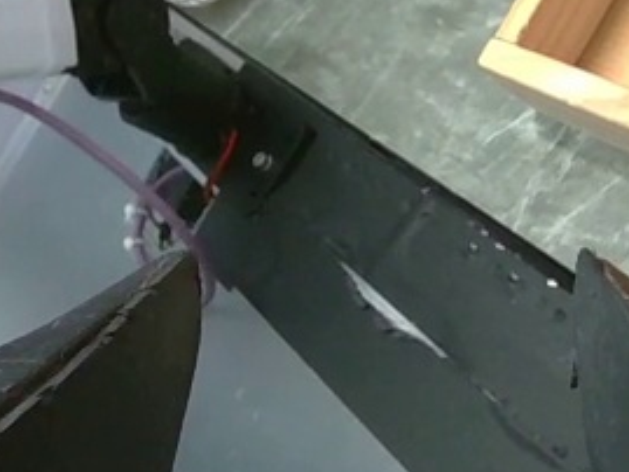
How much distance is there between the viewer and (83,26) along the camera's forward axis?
55.0 centimetres

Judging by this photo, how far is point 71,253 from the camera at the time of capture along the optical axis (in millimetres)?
755

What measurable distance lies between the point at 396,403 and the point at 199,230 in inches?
8.85

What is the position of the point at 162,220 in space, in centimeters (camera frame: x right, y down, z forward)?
(-10.6, -1.2, 67.1)

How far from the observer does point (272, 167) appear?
0.597 m

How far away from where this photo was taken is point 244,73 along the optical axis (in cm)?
65.8

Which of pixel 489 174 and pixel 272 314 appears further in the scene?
pixel 272 314

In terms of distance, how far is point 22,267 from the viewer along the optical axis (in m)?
0.805

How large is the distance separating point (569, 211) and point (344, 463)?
173mm

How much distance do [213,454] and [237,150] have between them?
19.9cm

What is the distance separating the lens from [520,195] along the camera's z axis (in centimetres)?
46.1

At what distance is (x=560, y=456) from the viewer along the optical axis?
0.396 meters

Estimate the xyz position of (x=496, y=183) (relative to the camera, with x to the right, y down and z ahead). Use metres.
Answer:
(0.096, -0.028, 0.474)

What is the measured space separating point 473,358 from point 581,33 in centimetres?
17.0

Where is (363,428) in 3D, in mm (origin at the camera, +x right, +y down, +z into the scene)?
(26, 98, 481)

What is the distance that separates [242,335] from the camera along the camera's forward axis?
57.4cm

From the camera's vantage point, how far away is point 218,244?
0.618 meters

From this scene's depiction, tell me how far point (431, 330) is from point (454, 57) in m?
0.164

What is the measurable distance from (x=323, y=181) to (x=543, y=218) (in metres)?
0.162
